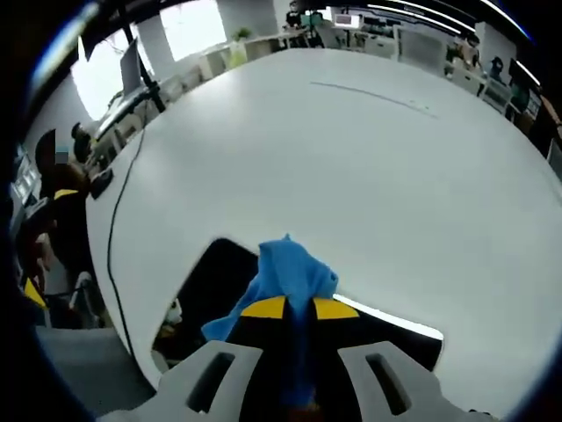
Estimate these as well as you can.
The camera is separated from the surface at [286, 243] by 12 cm.
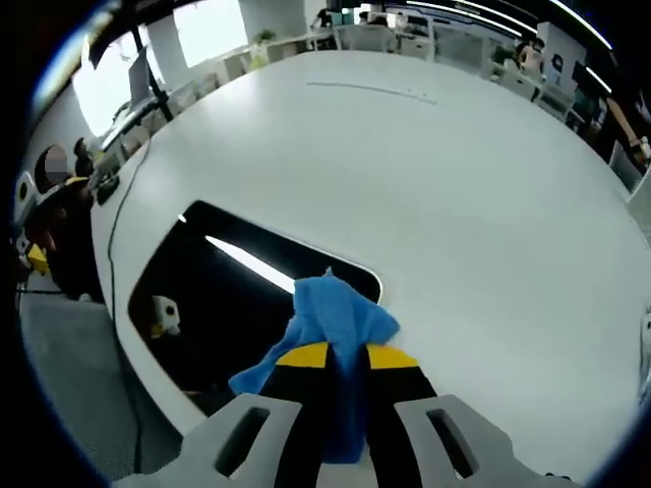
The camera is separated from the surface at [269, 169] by 22 cm.
